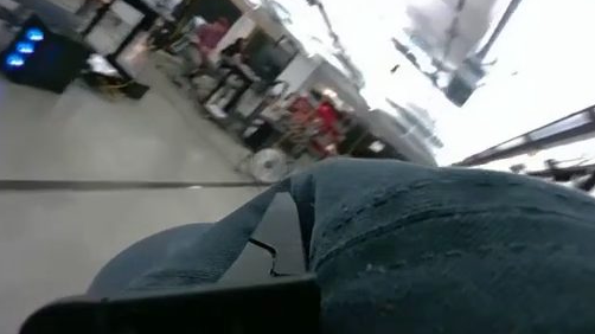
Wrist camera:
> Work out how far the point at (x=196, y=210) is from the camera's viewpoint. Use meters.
3.27 metres.
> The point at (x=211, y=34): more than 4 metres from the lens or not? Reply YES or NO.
YES.
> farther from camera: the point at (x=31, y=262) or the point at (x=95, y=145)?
The point at (x=95, y=145).
